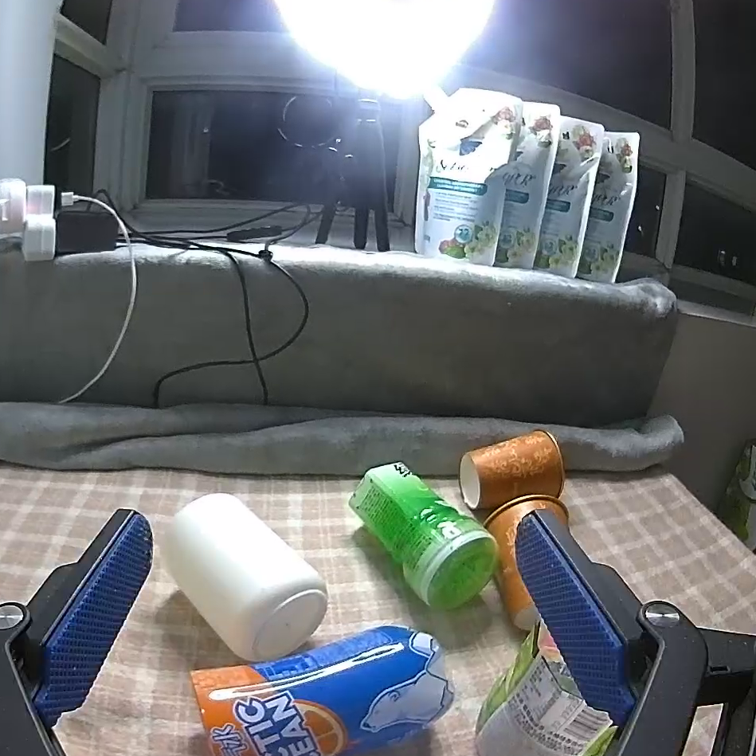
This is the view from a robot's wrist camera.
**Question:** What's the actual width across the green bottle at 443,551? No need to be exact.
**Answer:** 5 centimeters

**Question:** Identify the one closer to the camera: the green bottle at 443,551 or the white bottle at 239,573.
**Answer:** the white bottle

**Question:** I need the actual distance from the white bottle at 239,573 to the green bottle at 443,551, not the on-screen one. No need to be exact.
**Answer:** 13 centimeters

